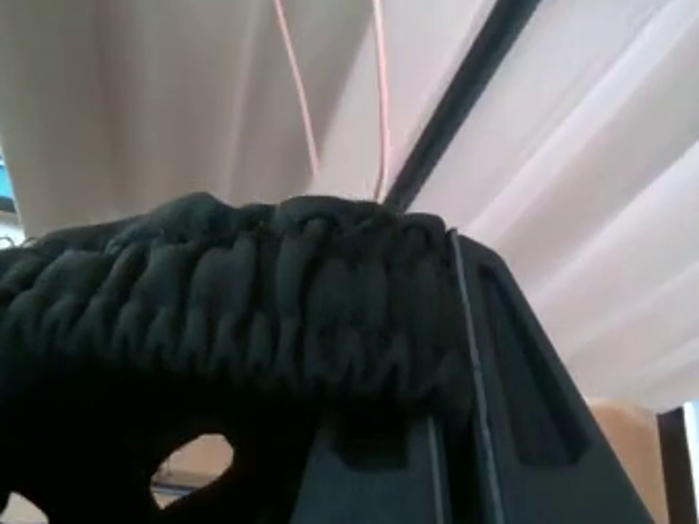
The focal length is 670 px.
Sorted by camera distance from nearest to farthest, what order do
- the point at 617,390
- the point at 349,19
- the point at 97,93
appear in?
the point at 349,19, the point at 97,93, the point at 617,390

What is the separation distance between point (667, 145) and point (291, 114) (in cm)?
43.4

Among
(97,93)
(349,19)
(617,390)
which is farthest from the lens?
(617,390)

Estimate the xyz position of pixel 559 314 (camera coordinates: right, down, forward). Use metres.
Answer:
(0.383, 0.097, 1.177)

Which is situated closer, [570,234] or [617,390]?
[570,234]

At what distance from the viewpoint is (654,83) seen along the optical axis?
2.263 feet

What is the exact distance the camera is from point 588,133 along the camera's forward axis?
0.761 metres

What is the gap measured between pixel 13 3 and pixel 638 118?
656mm

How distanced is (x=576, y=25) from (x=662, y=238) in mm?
414

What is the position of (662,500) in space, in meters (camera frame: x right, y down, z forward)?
(0.744, 0.564, 1.502)

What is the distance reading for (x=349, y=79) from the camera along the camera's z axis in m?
0.718

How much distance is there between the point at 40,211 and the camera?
1.031 metres

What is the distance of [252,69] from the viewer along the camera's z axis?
72.3 cm

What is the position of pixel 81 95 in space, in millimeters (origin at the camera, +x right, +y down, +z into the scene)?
(-308, -191, 799)

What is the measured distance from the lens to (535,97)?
0.718 m

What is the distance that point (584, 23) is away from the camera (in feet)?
2.087

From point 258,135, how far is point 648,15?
44.8cm

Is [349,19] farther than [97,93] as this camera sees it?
No

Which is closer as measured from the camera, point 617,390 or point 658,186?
point 658,186

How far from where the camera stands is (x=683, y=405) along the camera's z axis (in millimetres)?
1506

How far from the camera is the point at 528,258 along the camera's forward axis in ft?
3.314

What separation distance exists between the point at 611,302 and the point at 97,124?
838 millimetres

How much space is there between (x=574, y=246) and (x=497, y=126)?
0.286m
